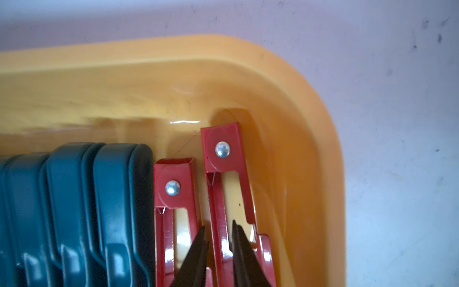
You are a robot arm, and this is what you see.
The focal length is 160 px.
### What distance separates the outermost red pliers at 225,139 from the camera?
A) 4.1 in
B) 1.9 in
A

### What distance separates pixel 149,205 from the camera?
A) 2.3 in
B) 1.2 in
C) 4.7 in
C

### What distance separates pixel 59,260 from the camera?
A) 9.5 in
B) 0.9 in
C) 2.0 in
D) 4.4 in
D

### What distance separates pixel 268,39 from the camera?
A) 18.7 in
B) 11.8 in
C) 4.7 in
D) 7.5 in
C

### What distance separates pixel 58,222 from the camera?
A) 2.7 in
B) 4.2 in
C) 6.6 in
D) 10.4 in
B

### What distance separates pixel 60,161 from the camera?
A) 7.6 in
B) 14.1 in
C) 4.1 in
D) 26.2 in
C

